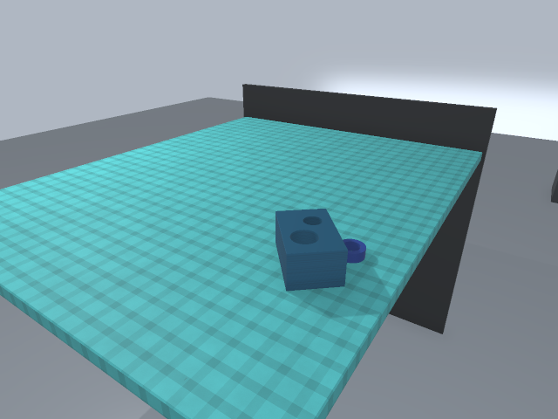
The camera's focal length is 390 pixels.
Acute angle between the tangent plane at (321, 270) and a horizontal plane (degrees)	90
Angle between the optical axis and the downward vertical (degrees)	64
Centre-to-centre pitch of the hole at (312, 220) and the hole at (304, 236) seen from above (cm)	5.8
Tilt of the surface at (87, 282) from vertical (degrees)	90
